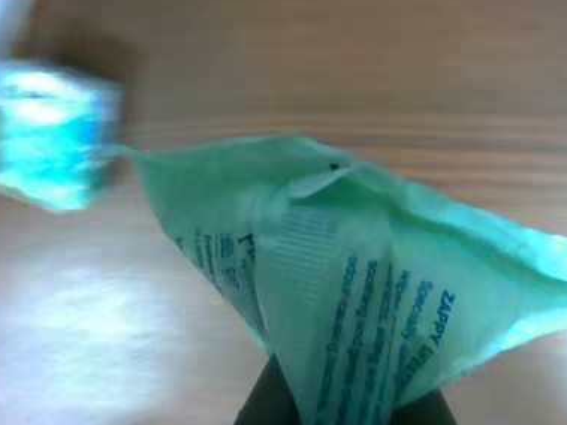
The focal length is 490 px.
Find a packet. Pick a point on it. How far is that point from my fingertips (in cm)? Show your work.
Where the fingertips would meet: at (335, 368), depth ≈ 9.5 cm
Packet: at (53, 115), depth ≈ 26.3 cm
Forward = object depth − fingertip depth = 26.3 − 9.5 = 16.8 cm
Right of the fingertips ≈ -15.4 cm
Down from the fingertips ≈ -7.5 cm
Straight-line distance = √(forward² + right² + down²) = √(16.8² + (-15.4)² + (-7.5)²) = 24.0 cm
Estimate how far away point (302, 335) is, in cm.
7.4
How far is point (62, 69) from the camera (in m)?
0.268
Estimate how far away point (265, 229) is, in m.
0.086
